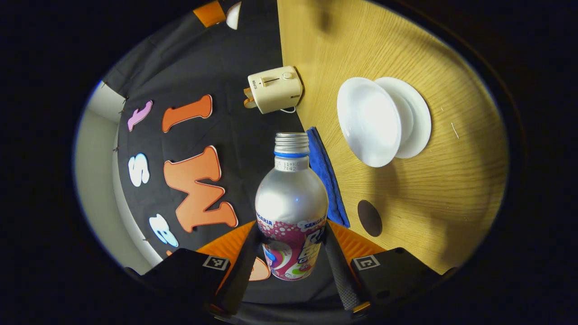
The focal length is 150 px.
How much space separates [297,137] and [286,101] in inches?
17.06

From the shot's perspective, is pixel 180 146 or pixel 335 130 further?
pixel 180 146

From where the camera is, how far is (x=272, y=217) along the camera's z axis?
9.1 centimetres

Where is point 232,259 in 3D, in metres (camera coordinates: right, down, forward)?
(-0.035, 0.066, 0.066)

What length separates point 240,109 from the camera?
53.1 centimetres

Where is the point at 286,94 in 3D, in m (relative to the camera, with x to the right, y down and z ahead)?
(-0.006, -0.245, 0.388)

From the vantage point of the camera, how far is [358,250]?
7.3 centimetres

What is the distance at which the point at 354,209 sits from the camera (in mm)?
302

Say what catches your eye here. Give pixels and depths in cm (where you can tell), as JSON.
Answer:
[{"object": "cup", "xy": [366, 121]}, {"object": "coaster", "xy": [370, 218], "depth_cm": 23.1}, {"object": "towel", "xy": [326, 178], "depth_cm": 39.8}]

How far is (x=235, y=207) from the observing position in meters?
0.514

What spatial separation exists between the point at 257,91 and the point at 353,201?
0.421 m

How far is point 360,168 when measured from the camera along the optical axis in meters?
0.234

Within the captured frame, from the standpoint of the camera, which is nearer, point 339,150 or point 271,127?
point 339,150

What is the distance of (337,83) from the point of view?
0.197 meters

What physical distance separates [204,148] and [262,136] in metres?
0.256

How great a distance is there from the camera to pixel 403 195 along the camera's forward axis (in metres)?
0.134

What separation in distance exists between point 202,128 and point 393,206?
69.8cm

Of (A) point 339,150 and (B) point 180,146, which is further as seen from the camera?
(B) point 180,146
